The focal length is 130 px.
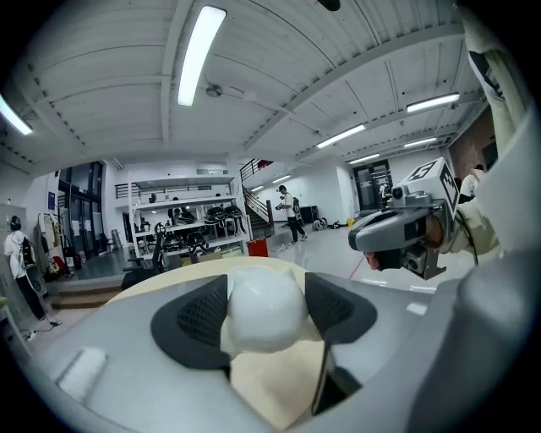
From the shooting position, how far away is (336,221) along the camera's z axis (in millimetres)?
4986

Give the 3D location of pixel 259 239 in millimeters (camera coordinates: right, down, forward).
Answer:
(-172, 480, 2429)

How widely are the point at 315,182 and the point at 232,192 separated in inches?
155.39

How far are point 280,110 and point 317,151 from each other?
2286mm

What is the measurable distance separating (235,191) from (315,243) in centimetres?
258.2

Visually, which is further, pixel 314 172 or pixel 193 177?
pixel 314 172

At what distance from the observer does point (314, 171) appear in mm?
5285

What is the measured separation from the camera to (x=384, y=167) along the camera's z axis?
4.85 metres

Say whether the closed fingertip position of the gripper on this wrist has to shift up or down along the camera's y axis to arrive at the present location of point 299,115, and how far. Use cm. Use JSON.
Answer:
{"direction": "up", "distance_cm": 212.1}

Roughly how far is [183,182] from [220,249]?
4.739 feet

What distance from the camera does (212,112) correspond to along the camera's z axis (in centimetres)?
179.9

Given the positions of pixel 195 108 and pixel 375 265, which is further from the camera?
pixel 195 108

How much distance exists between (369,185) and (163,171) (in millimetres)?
10088

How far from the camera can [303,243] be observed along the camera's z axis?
12.079 ft

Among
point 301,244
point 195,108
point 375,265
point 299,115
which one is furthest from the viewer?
point 301,244

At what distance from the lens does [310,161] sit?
5251mm

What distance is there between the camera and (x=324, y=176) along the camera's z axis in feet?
16.48

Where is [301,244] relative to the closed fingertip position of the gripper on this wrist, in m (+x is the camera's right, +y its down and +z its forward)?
(0.918, 0.801, 3.412)

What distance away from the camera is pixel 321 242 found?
346.9 centimetres

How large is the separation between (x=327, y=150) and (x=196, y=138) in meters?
4.31

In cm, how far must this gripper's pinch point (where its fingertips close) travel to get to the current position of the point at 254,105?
262.6

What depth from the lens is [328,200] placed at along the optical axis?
5.08 meters

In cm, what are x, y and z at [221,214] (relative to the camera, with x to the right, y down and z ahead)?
(-82.1, -0.9, 211.5)

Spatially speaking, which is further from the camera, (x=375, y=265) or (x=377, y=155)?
(x=377, y=155)

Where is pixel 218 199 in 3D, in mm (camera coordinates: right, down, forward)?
(-925, -290, 2247)

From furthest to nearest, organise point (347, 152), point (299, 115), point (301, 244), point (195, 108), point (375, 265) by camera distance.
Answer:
1. point (347, 152)
2. point (301, 244)
3. point (299, 115)
4. point (195, 108)
5. point (375, 265)

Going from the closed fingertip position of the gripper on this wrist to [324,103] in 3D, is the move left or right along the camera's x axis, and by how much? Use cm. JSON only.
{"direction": "right", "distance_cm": 105.4}
